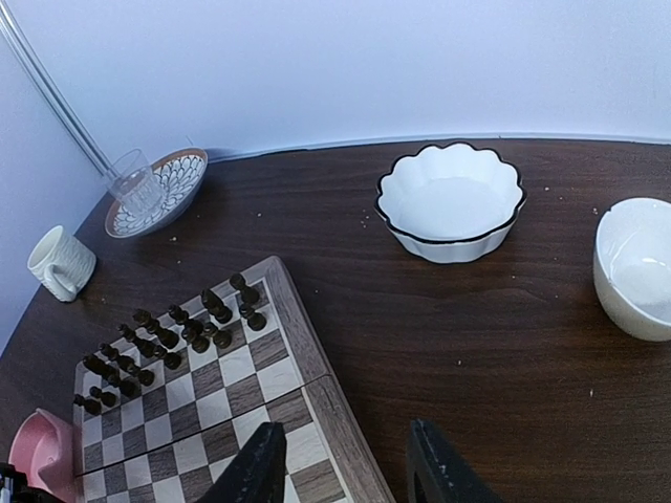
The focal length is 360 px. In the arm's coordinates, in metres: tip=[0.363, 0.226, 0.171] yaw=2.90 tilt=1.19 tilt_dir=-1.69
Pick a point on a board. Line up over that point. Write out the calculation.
Board: pixel (159, 445)
Spot straight below the gripper: (416, 482)
Offset right in the picture ≈ -0.204 m
Offset up in the picture ≈ 0.022 m
Picture right, in the arm's axes = (cos(yaw), sin(yaw)) = (cos(2.90), sin(2.90)) = (-0.971, 0.239)
Picture up, in the arm's axes = (-sin(yaw), cos(yaw)) = (-0.239, -0.971)
Move = offset right * picture right + offset up * picture up = -0.204 * (-0.971, 0.239) + 0.022 * (-0.239, -0.971) = (0.193, -0.070) m
New position = tip + move = (0.363, 0.226) + (0.193, -0.070) = (0.556, 0.156) m
Distance to move = sqrt(0.193^2 + (-0.070)^2) = 0.205 m
Lined up to begin with (within 0.02 m)? 0.205 >= 0.02, so no
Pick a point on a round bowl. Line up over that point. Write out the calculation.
Round bowl: pixel (632, 248)
Spot straight below the gripper: (416, 482)
Offset right in the picture ≈ 0.210 m
Offset up in the picture ≈ 0.131 m
Picture right, in the arm's axes = (cos(yaw), sin(yaw)) = (cos(2.90), sin(2.90)) = (-0.971, 0.239)
Picture up, in the arm's axes = (-sin(yaw), cos(yaw)) = (-0.239, -0.971)
Move = offset right * picture right + offset up * picture up = 0.210 * (-0.971, 0.239) + 0.131 * (-0.239, -0.971) = (-0.235, -0.077) m
New position = tip + move = (0.363, 0.226) + (-0.235, -0.077) = (0.128, 0.149) m
Distance to move = sqrt((-0.235)^2 + (-0.077)^2) = 0.247 m
Lined up to begin with (within 0.02 m)? 0.247 >= 0.02, so no
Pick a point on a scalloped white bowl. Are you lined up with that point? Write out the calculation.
Scalloped white bowl: pixel (451, 201)
Spot straight below the gripper: (416, 482)
Offset right in the picture ≈ 0.070 m
Offset up in the picture ≈ 0.252 m
Picture right, in the arm's axes = (cos(yaw), sin(yaw)) = (cos(2.90), sin(2.90)) = (-0.971, 0.239)
Picture up, in the arm's axes = (-sin(yaw), cos(yaw)) = (-0.239, -0.971)
Move = offset right * picture right + offset up * picture up = 0.070 * (-0.971, 0.239) + 0.252 * (-0.239, -0.971) = (-0.128, -0.228) m
New position = tip + move = (0.363, 0.226) + (-0.128, -0.228) = (0.235, -0.002) m
Distance to move = sqrt((-0.128)^2 + (-0.228)^2) = 0.261 m
Lined up (within 0.02 m)? 0.261 >= 0.02, so no
